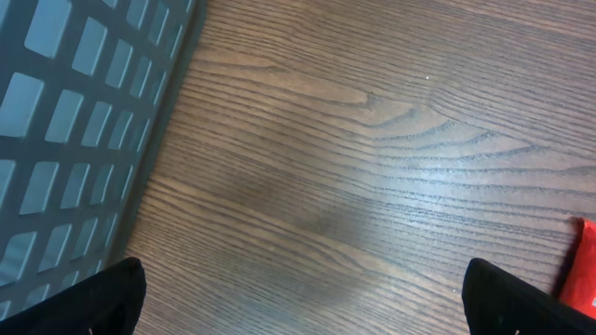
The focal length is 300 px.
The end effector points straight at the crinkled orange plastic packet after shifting 7.7 inches to the right and 3.9 inches down.
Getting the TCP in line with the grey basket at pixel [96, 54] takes 3.9 inches to the left and 2.3 inches up.
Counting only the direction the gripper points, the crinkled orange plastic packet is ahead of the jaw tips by 3.1 inches.
